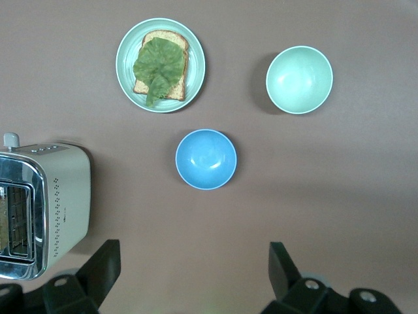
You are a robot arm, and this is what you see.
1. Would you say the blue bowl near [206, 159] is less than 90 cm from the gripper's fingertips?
yes
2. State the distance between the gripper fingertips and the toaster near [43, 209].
426 mm from the fingertips.
